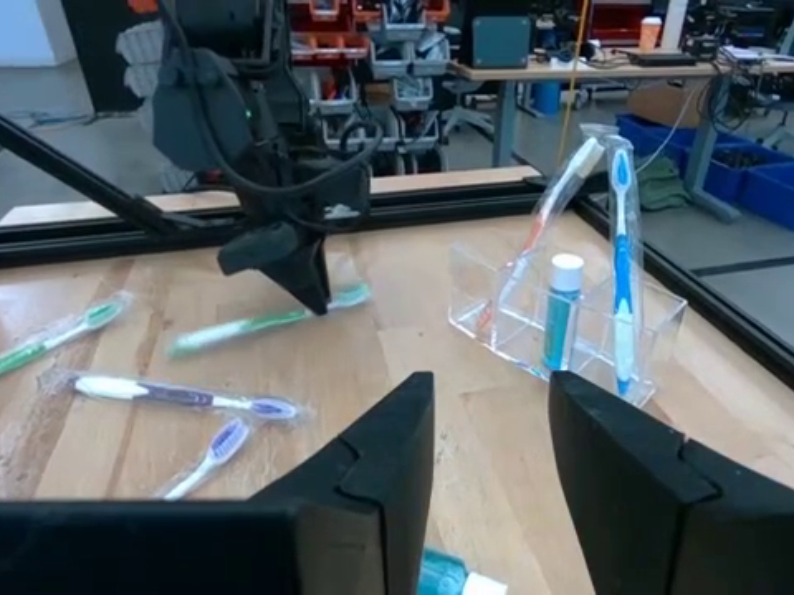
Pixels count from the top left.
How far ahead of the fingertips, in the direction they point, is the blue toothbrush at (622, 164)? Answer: 30.9 centimetres
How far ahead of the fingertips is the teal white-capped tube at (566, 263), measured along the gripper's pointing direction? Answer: 27.7 centimetres
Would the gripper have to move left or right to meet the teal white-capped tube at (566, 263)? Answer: Right
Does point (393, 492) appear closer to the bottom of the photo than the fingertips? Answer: Yes
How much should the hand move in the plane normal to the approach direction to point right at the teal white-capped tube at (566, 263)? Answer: Right 8.1 centimetres, down 5.6 centimetres
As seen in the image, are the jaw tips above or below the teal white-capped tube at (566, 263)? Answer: Below
